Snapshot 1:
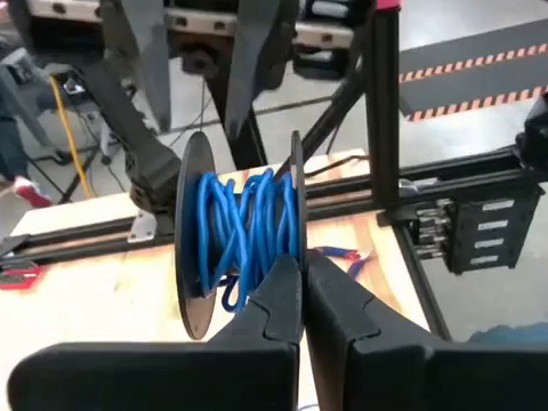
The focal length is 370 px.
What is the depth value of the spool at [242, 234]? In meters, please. 0.12 m.
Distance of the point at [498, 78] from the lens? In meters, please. 2.26 m.
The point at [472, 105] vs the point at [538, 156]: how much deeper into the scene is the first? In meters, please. 1.52 m.
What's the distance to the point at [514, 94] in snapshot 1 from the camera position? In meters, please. 2.10 m.
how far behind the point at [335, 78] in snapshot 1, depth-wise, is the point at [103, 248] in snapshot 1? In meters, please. 0.41 m.
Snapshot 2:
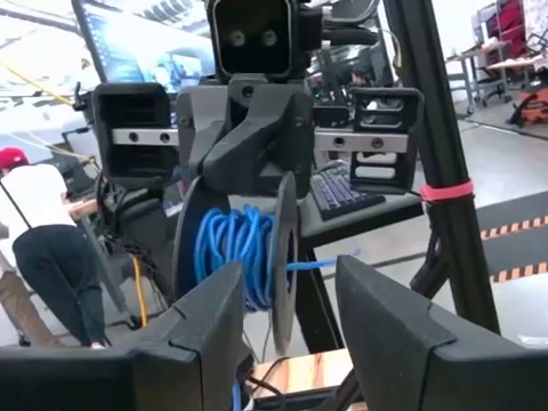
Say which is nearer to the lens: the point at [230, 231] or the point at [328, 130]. The point at [230, 231].
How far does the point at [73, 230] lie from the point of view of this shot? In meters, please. 2.26 m.
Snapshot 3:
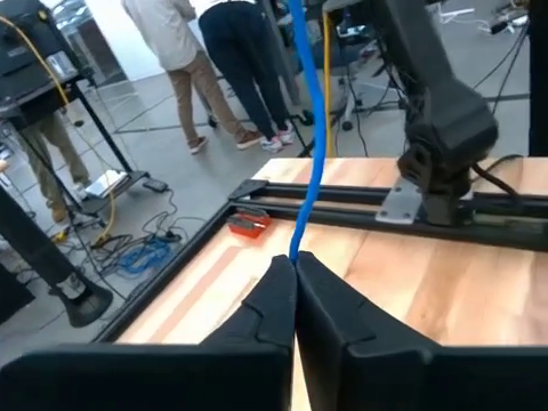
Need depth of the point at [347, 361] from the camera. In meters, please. 0.06 m.
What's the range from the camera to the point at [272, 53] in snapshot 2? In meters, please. 0.22 m.
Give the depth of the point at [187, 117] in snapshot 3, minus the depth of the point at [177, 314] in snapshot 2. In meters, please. 2.99 m.
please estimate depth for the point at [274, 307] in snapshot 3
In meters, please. 0.07 m.
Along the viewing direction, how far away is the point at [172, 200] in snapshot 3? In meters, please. 2.65 m.
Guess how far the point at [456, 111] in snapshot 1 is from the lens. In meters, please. 2.08 m.
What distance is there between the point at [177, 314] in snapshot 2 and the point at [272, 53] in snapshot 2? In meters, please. 0.18 m.
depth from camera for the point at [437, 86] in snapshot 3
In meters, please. 0.37 m.
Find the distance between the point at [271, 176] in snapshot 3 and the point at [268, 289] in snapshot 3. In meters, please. 0.66 m.
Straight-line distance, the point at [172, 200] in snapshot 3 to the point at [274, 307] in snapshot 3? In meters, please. 2.68 m.
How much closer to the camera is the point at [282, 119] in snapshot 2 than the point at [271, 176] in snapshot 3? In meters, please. 0.55 m.
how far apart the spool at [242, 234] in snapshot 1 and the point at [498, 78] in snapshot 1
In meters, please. 2.66 m.
